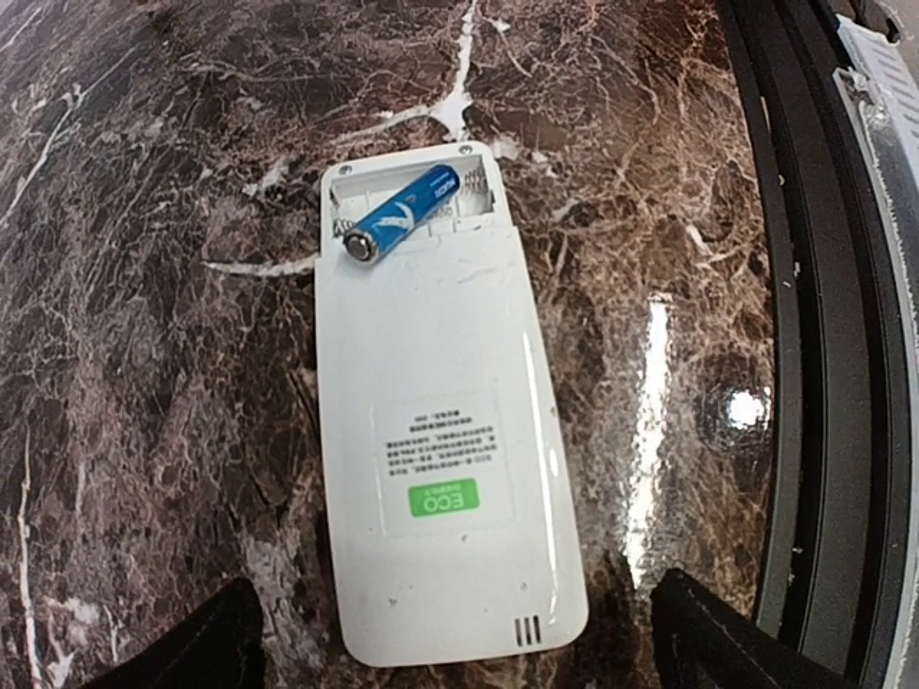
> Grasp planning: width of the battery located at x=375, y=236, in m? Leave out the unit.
0.010
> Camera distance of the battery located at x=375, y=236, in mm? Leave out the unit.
113
